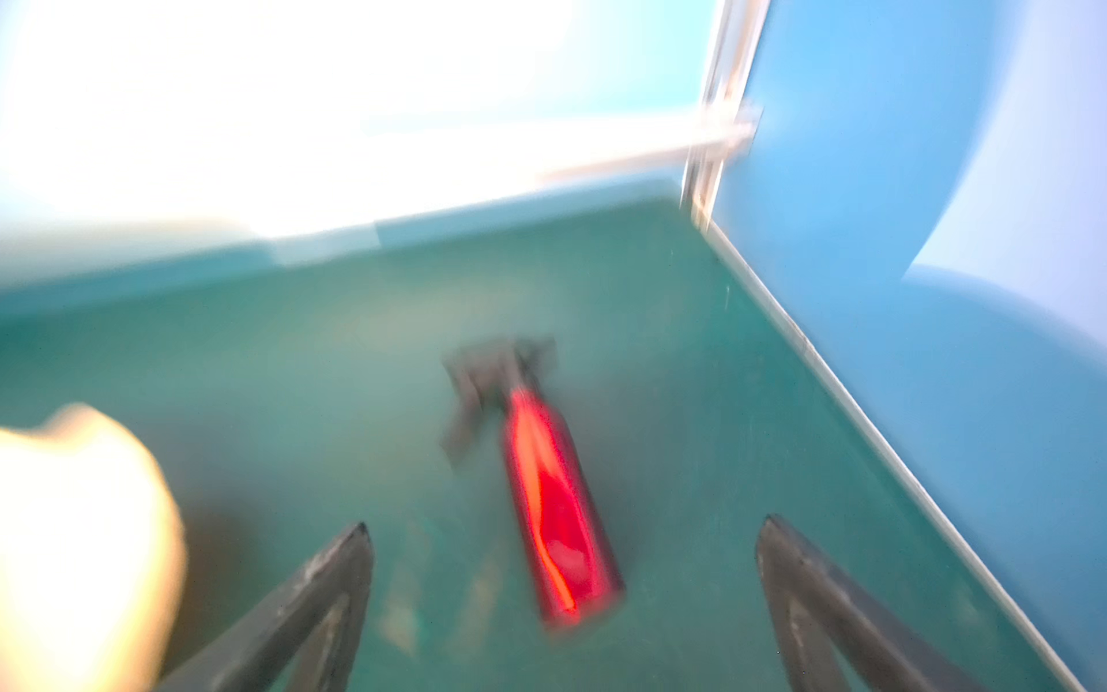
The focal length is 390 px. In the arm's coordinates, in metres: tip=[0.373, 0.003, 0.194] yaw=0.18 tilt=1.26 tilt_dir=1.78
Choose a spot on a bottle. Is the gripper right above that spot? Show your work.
Bottle: at (554, 509)
Where the gripper would land: (571, 660)
Gap right in the picture ≈ -0.005 m
Gap up in the picture ≈ 0.061 m
Picture right, in the arm's axes = (cos(yaw), sin(yaw)) = (cos(0.18), sin(0.18)) = (0.984, 0.179)
Picture up, in the arm's axes = (-sin(yaw), cos(yaw)) = (-0.179, 0.984)
Move = gap right · picture right + gap up · picture up = -0.005 · (0.984, 0.179) + 0.061 · (-0.179, 0.984) = (-0.016, 0.059) m
Goal = tip + move = (0.373, 0.003) + (-0.016, 0.059) = (0.357, 0.062) m
Length of the move = √((-0.016)² + 0.059²) = 0.061 m
Lined up (within 0.02 m)? 0.061 ≥ 0.02, so no
